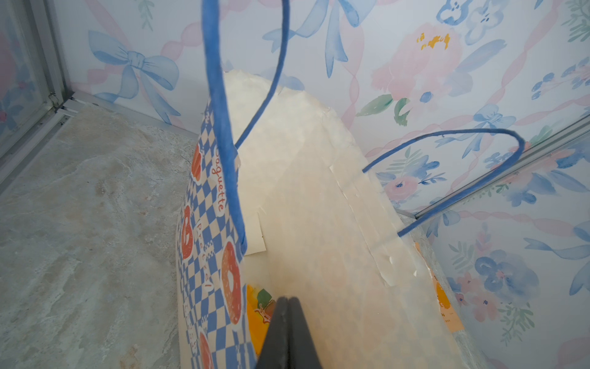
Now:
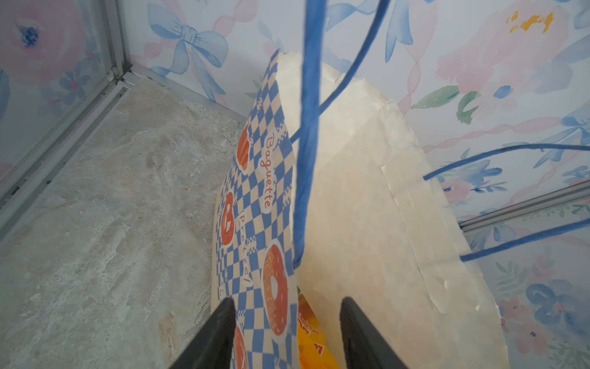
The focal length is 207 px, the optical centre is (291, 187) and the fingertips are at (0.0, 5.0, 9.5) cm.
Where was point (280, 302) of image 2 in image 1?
[235, 292]
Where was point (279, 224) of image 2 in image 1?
[231, 221]
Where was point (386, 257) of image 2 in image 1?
[343, 248]
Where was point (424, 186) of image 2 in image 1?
[364, 178]
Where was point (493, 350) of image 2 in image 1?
[431, 306]
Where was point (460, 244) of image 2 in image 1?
[396, 222]
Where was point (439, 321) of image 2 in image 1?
[390, 294]
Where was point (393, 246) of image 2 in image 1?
[348, 236]
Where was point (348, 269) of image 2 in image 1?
[314, 266]
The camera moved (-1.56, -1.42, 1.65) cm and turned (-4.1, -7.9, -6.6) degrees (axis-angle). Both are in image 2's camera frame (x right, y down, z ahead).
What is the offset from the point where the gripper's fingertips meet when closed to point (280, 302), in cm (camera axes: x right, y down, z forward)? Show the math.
In image 1: (235, 292)
Lens distortion: small
Corrected for the turn = (235, 292) rotated by (4.1, 7.9, 6.6) degrees = (256, 266)
Shift in y = 266 − 302 = -36 px
Pixels from centre = 266 − 187 = 79 px
Depth = (focal length × move down − pixels from centre × move ahead) ÷ shift = (207 × (-1.42) − 79 × 1.65) ÷ (-36) = (-293.94 − 130.35) ÷ (-36) = -424.29 ÷ (-36) = 11.8 cm
Right of the camera ≈ -0.6 cm
Down from the camera ≈ 6.2 cm
Offset = (right, down, depth) − fingertips = (-0.6, 6.2, 11.8) − (0.0, 5.0, 9.5) = (-0.6, 1.2, 2.3) cm
If I closed now, would that point be between the fingertips? no
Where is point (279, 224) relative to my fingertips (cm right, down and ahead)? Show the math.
In image 1: (231, 221)
Lens distortion: small
Corrected for the turn = (231, 221) rotated by (4.1, 7.9, 6.6) degrees = (259, 200)
Shift in y = 200 − 224 = -24 px
Pixels from centre = 200 − 187 = 13 px
Depth = (focal length × move down − pixels from centre × move ahead) ÷ shift = (207 × (-1.42) − 13 × 1.65) ÷ (-24) = (-293.94 − 21.45) ÷ (-24) = -315.39 ÷ (-24) = 13.1 cm
Right of the camera ≈ -0.7 cm
Down from the camera ≈ 2.2 cm
Offset = (right, down, depth) − fingertips = (-0.7, 2.2, 13.1) − (0.0, 5.0, 9.5) = (-0.7, -2.8, 3.6) cm
If I closed now, would that point be between the fingertips? no
